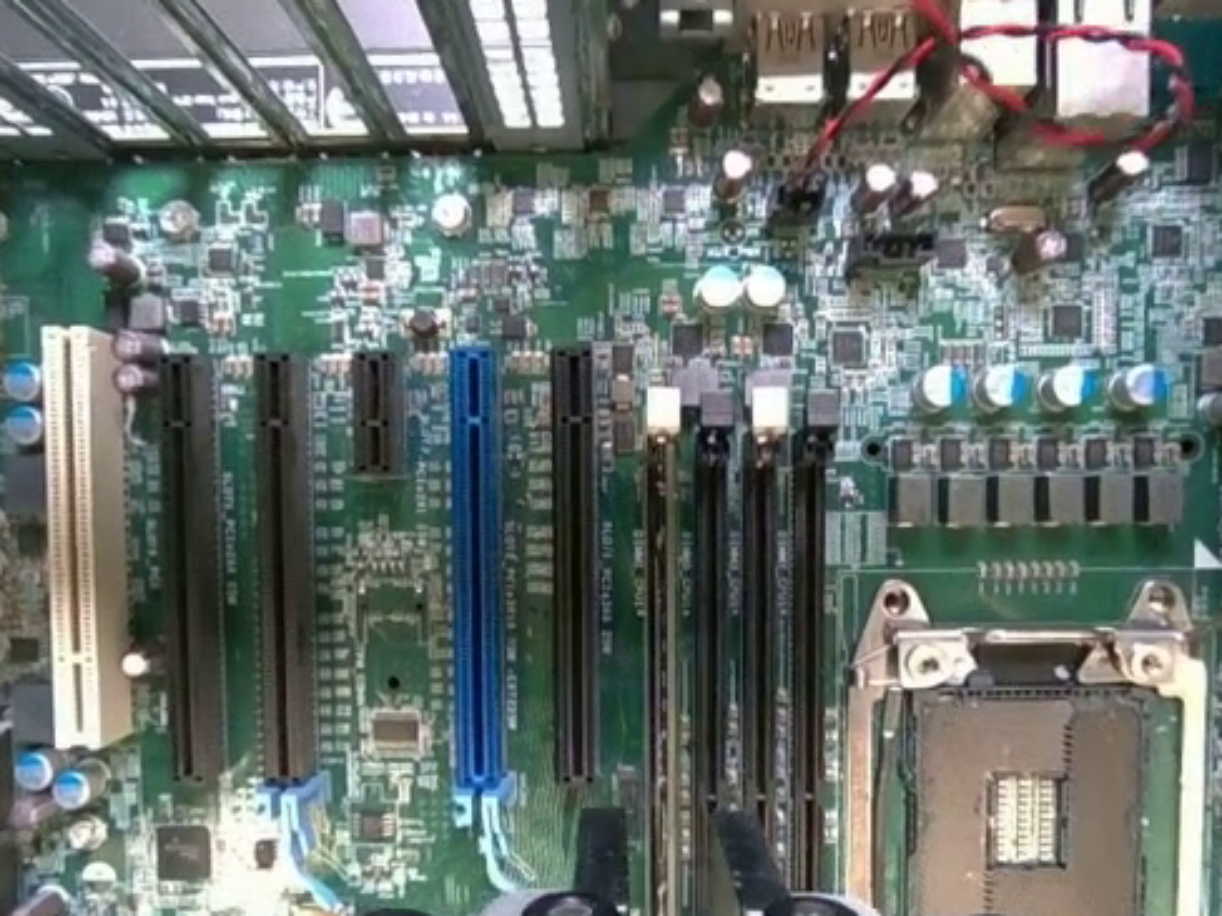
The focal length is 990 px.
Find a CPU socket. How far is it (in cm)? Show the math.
Pixel: (1032, 814)
Opposite edges: (846, 785), (1205, 785)
Span in pixels = 1205 − 846 = 359 px
Physical span ≈ 7.7 cm
Distance = focal length × physical span ÷ span in pixels = 990 × 7.7 ÷ 359 = 21.2 cm
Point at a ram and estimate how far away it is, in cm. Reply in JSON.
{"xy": [661, 698], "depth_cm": 20.9}
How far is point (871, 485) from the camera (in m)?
0.21
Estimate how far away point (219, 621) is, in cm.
21.0
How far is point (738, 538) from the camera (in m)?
0.21
